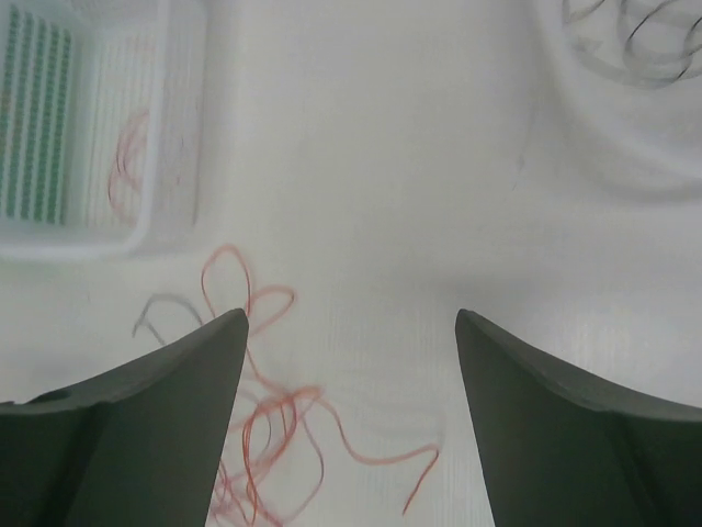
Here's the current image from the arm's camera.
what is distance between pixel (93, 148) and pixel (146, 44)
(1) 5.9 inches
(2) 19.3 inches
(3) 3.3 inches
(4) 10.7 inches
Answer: 1
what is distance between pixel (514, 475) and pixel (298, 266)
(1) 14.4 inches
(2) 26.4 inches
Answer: 1
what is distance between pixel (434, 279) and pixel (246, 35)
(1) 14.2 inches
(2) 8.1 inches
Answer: 1
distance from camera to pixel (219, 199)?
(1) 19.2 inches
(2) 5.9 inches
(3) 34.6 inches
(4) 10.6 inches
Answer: 1
